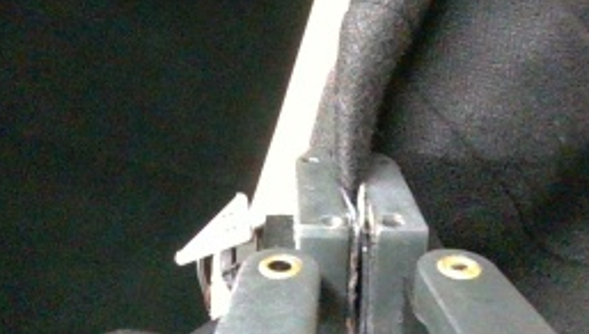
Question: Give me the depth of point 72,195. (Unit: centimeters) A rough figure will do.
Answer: 130

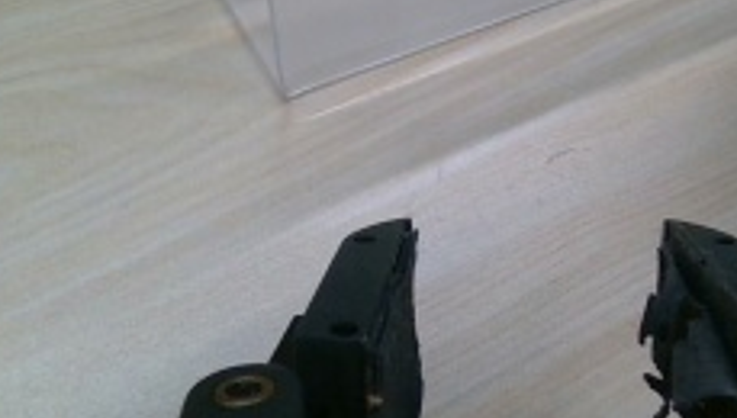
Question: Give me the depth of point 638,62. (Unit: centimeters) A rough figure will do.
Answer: 19

